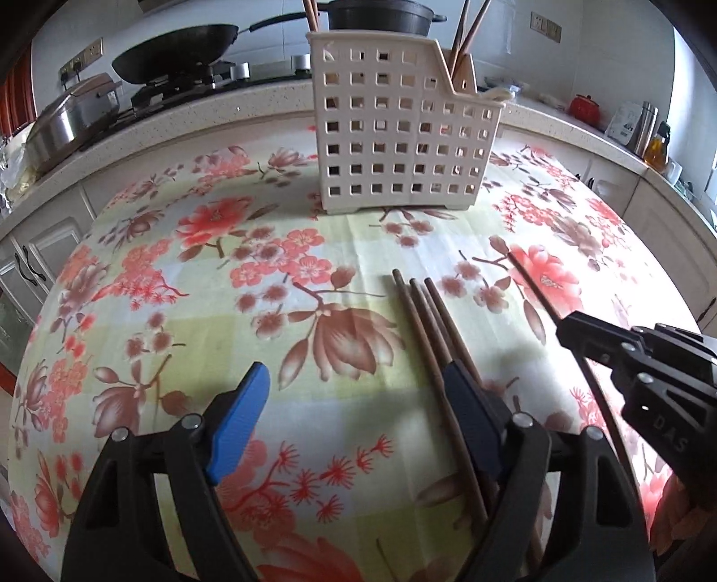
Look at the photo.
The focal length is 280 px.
Question: Work out how far the single chopstick seen at (533, 287) is from the camera's viewpoint. Tell me briefly.
Answer: Estimated at 17.6 cm.

Question: Distance of the cream perforated utensil holder seen at (402, 134) from the lens? Tell me briefly.
Answer: Estimated at 17.5 cm.

Question: Measure the speckled counter seen at (200, 112) to the spot at pixel (459, 236), straight line. Tell me briefly.
Answer: 34.6 cm or so.

Question: how far away is the flowered tablecloth seen at (200, 313) from the camera in this shot
Tell me briefly.
Answer: It's about 15.8 cm away.

Question: Could you estimate how far the speckled counter seen at (200, 112) is from the camera? Tell me briefly.
Answer: It's 25.7 cm away.

